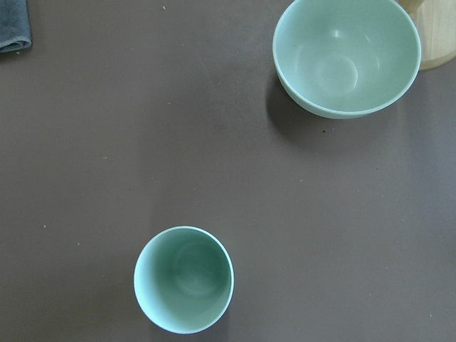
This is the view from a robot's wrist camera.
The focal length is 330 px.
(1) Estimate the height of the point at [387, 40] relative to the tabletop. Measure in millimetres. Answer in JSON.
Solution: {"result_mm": 37}
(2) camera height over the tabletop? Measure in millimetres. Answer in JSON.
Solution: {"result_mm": 338}
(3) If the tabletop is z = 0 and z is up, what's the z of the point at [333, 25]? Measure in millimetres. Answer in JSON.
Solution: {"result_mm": 25}
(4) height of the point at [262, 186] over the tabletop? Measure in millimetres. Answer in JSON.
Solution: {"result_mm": 0}
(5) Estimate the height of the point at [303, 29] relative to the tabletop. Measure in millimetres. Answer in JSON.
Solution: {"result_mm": 32}
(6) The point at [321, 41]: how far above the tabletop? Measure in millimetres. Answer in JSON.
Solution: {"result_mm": 16}
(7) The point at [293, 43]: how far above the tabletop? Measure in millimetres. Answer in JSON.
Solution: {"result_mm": 30}
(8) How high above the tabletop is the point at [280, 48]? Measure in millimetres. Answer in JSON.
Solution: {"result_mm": 46}
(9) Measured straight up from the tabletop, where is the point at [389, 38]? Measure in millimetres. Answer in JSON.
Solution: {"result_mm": 39}
